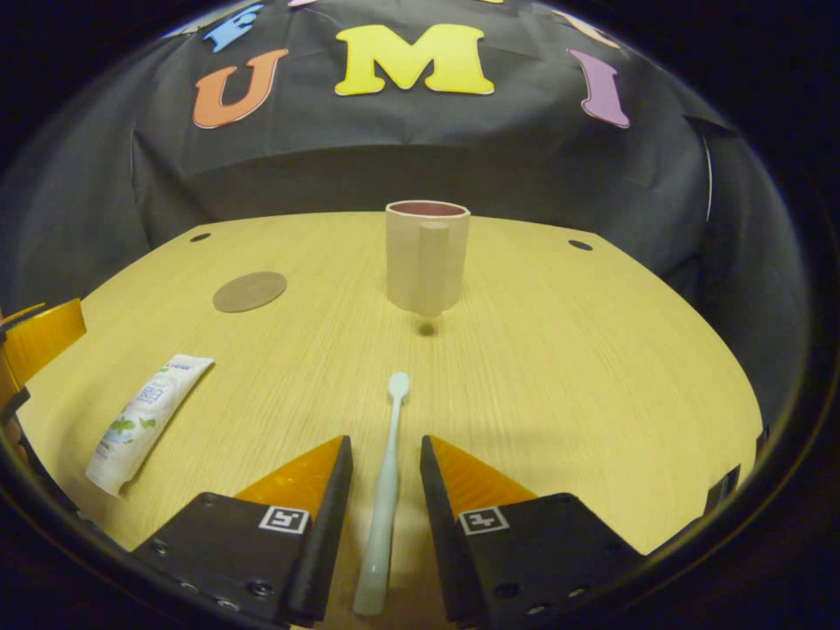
**Question:** In the real world, how wide is the beige cup?
**Answer:** 0.069 m

**Question:** Which is farther from the spot the photo was taken from, the beige cup or the coaster?
**Answer:** the coaster

**Question:** At what distance from the camera does the white toothbrush appear?
**Answer:** 0.133 m

